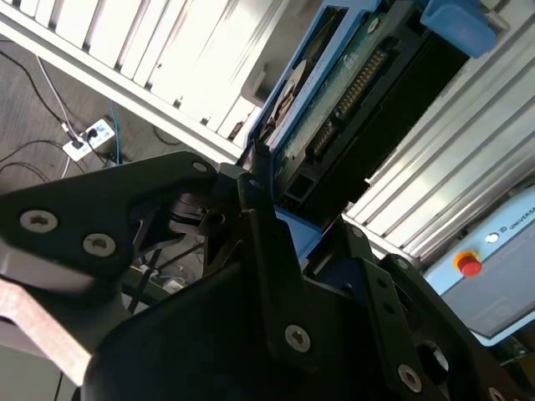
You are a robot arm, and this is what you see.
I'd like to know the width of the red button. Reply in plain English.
Around 0.033 m across.
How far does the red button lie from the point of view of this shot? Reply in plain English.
Roughly 0.469 m from the viewpoint.
